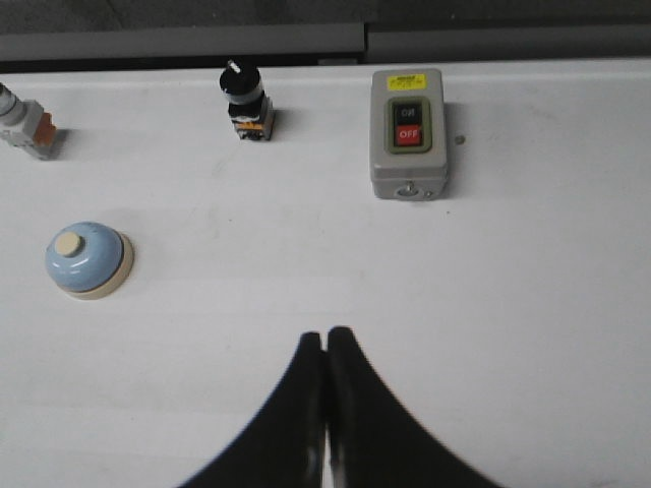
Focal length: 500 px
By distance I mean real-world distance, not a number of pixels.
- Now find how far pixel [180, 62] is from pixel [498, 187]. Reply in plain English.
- Measured in 3D, the distance from pixel [498, 187] to pixel [180, 62] is 34 centimetres.
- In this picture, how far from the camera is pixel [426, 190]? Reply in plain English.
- Along the camera's viewing axis, pixel [426, 190] is 40 centimetres out.
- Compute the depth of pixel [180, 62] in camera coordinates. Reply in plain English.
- The distance between the camera and pixel [180, 62] comes out to 52 centimetres.
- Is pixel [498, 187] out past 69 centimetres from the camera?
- No.
